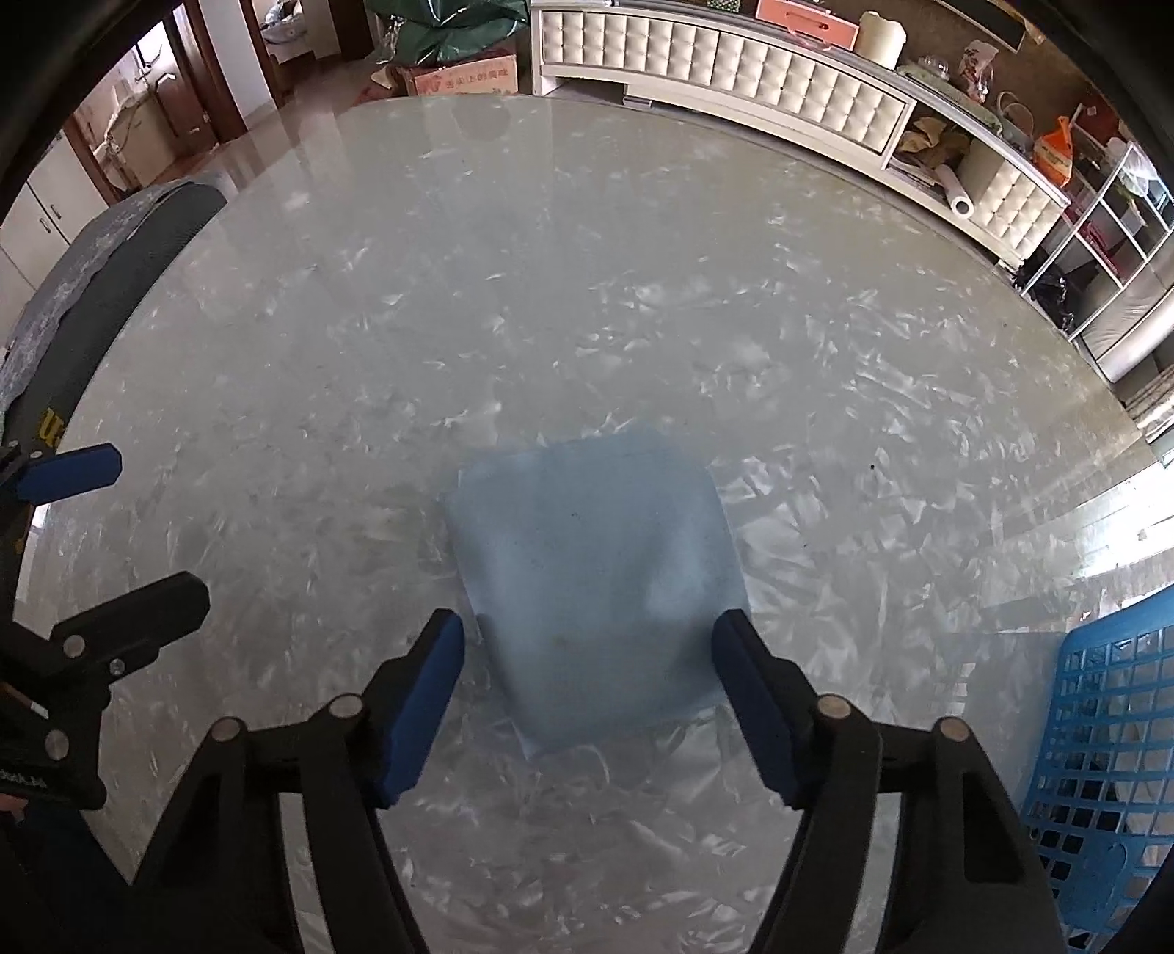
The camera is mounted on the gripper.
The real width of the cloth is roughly 2.9 in.
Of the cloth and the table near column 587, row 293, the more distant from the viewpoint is the table.
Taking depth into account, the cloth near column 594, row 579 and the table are 4.1 in apart.
